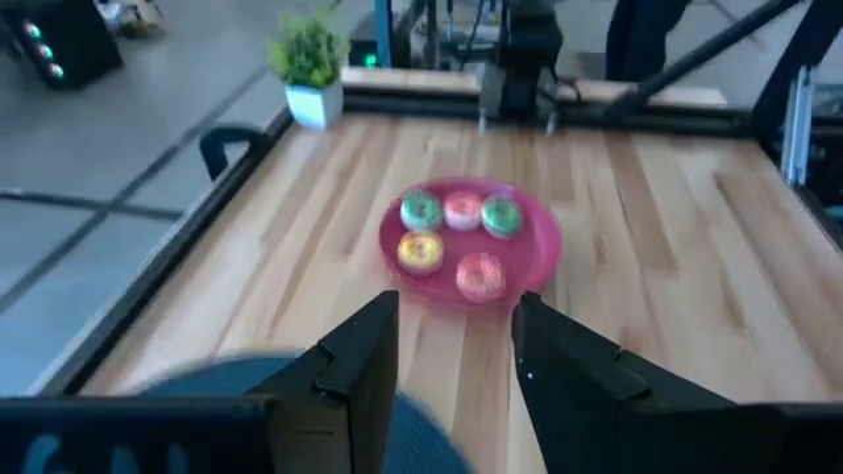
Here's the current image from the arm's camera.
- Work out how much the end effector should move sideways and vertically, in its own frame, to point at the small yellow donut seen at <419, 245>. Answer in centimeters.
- left: 1.8 centimeters / down: 12.2 centimeters
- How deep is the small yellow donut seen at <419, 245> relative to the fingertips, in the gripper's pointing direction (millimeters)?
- around 380 millimeters
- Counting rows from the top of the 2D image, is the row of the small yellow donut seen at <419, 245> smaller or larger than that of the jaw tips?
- smaller
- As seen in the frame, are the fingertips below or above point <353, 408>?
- above
